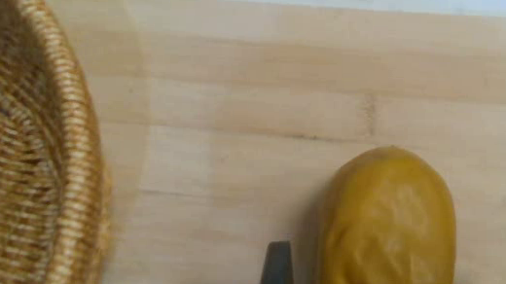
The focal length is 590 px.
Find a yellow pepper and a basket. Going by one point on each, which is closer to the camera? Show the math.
Yellow pepper: at (388, 248), depth ≈ 20.6 cm
Basket: at (43, 215), depth ≈ 26.3 cm
Compare the depths: 20.6 < 26.3
Answer: yellow pepper
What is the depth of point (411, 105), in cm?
27.9
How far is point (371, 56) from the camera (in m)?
0.29
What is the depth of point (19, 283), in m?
0.26
